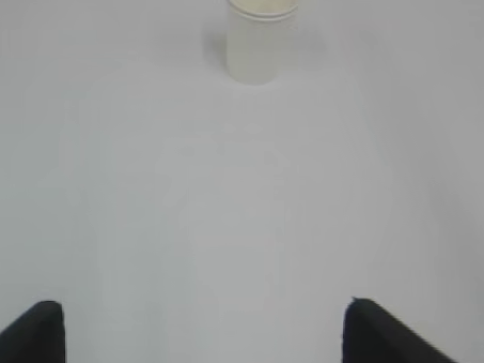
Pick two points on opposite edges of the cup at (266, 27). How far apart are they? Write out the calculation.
Actual span ~ 5.8 cm
Opposite edges: (228, 27), (289, 27)
Apparent span = 289 - 228 = 61 px
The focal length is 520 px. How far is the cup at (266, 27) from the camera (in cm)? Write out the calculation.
Depth = focal length * actual span / apparent span = 520 * 5.8 / 61 = 49.4 cm
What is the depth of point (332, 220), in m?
0.443
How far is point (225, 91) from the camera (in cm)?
54.1
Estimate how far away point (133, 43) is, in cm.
58.0
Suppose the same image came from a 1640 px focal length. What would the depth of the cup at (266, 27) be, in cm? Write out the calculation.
Depth = focal length * actual span / apparent span = 1640 * 5.8 / 61 = 155.9 cm
